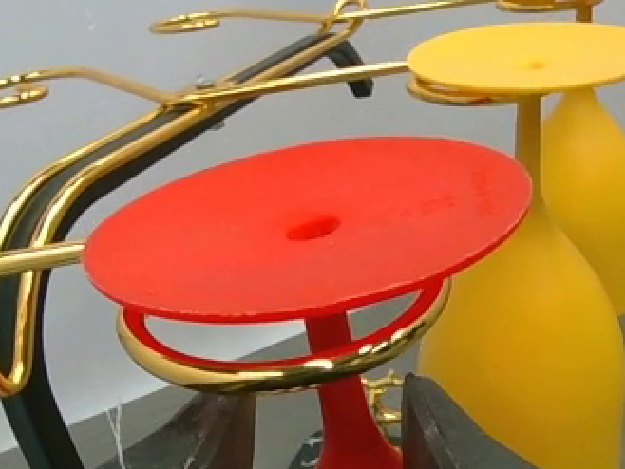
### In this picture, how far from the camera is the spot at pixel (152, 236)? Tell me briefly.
12.8 centimetres.

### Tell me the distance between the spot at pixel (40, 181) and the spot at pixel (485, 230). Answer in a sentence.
That's roughly 15.0 centimetres.

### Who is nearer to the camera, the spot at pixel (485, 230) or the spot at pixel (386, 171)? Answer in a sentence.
Pretty sure it's the spot at pixel (485, 230).

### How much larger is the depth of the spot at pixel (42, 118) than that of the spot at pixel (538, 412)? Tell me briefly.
Just about 30.6 centimetres.

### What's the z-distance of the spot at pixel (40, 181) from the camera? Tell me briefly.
21.7 centimetres.

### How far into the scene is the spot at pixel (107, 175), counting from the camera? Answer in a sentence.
That's 22.3 centimetres.

